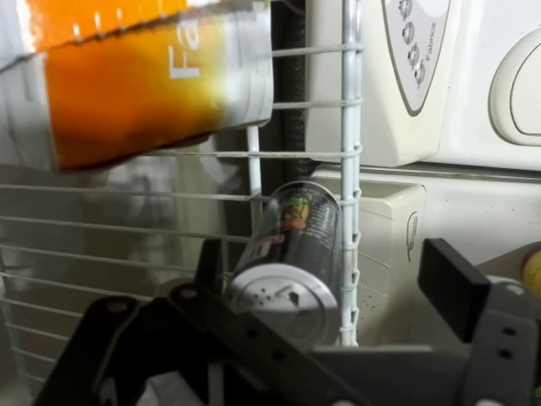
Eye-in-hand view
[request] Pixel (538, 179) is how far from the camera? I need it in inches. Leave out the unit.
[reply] 18.4
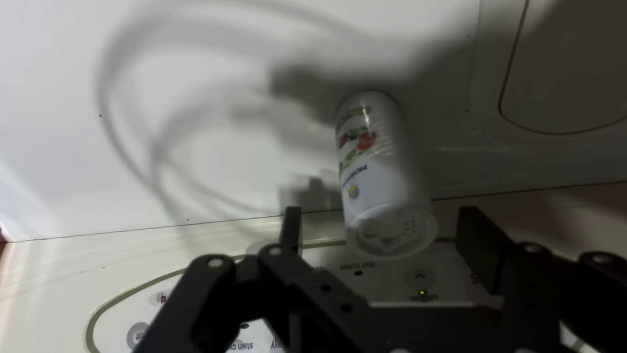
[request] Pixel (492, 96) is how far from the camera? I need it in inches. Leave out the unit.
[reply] 7.9
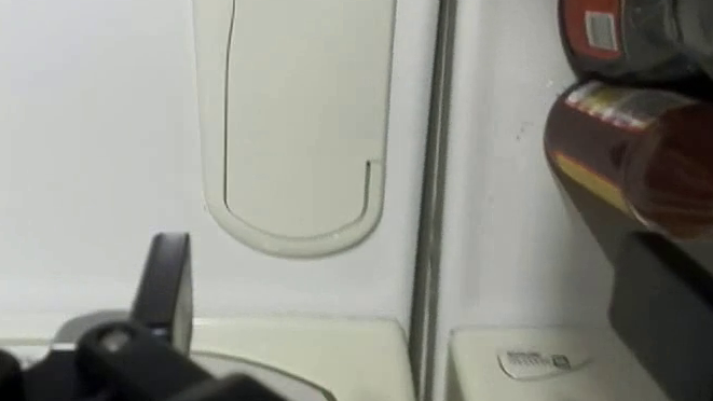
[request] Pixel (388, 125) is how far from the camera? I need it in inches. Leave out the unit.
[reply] 20.1
